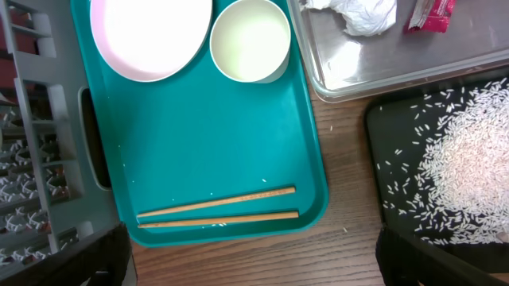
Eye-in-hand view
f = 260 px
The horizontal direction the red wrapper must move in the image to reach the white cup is left.
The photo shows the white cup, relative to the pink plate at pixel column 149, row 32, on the right.
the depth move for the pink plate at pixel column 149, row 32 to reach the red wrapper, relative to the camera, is closer
